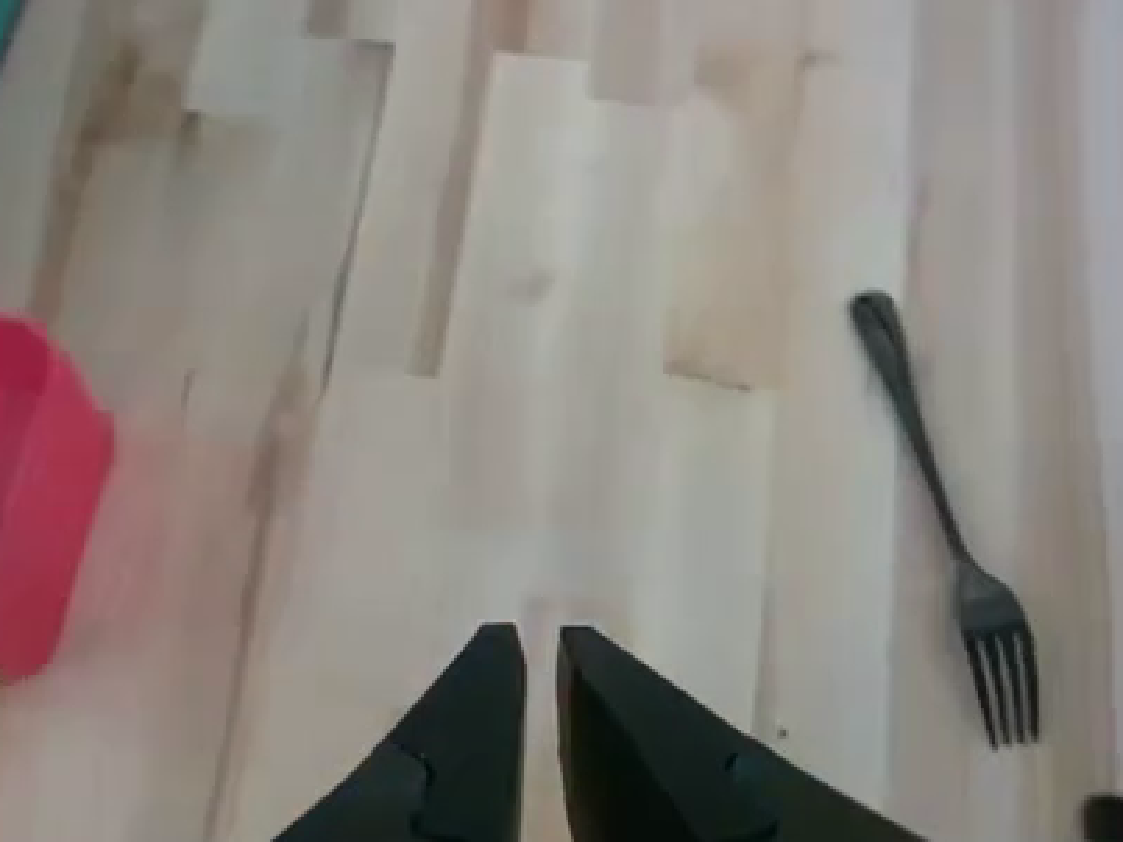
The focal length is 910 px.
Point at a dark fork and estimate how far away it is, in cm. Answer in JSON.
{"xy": [990, 617], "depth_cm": 31.5}
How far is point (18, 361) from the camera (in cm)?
33.2
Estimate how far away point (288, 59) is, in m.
0.398
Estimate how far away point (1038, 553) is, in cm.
33.1
